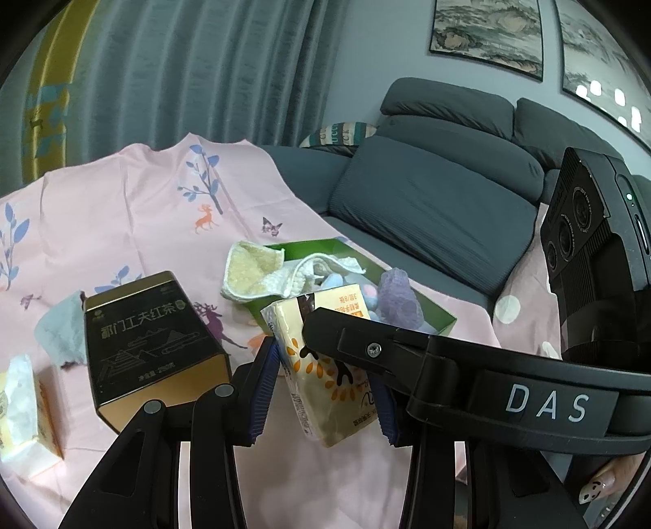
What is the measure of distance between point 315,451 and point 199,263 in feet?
1.206

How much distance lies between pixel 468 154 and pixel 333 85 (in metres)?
0.959

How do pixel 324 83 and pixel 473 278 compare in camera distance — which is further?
pixel 324 83

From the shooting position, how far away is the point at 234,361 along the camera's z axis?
0.265m

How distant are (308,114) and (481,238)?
1130 millimetres

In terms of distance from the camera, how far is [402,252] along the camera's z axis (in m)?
0.713

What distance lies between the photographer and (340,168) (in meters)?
0.925

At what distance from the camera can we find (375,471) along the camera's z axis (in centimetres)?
17.8

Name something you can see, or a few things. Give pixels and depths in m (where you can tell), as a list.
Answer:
- grey-green cloth (61, 330)
- soft yellow tissue pack (326, 366): 0.106 m
- grey sofa (427, 212): 0.659 m
- green box (442, 322)
- black-and-gold tea tin (151, 342): 0.161 m
- opened tissue pack (20, 407)

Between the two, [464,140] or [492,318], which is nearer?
[492,318]

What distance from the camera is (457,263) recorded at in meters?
0.612

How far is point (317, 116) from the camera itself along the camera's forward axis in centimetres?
121.9

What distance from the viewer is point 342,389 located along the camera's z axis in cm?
10.7

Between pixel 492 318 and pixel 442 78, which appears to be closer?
pixel 492 318

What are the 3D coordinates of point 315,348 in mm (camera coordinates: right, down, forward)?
(-3, 27, 95)

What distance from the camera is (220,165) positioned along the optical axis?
0.565 meters

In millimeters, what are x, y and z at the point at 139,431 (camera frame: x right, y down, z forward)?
(-53, 44, 48)

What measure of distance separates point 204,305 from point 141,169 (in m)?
0.417
